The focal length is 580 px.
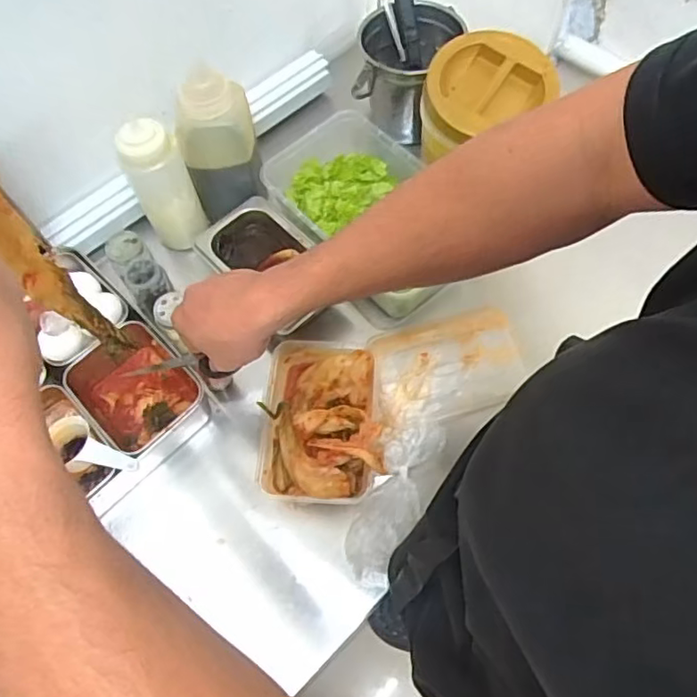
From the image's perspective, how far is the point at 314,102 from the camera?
854mm

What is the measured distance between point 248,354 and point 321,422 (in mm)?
139

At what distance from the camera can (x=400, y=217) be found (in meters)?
0.385

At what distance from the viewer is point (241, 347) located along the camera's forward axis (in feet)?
1.521

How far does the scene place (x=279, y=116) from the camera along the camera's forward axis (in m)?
0.807

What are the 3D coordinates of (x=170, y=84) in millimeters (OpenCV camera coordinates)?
(-218, -324, 716)

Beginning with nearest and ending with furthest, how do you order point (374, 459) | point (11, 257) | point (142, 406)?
point (11, 257)
point (374, 459)
point (142, 406)

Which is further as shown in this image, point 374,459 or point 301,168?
point 301,168

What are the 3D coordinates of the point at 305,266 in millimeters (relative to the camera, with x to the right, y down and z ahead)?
(-31, -59, 420)

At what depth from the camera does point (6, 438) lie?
177mm

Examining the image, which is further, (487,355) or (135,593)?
(487,355)

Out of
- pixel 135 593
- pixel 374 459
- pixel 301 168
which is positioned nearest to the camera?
pixel 135 593

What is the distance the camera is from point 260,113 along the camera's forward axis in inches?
30.89

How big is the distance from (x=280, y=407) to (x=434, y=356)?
0.604ft

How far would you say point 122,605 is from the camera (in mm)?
176

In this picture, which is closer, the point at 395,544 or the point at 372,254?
the point at 372,254

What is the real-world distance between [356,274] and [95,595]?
27.4 centimetres

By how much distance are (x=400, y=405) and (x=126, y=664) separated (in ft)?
1.591

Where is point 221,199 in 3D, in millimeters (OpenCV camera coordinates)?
(-157, -184, 720)

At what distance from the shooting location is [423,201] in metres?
0.378

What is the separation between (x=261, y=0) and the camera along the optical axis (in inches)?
28.86

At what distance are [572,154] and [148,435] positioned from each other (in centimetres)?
48.5

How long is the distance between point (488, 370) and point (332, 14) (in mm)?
570
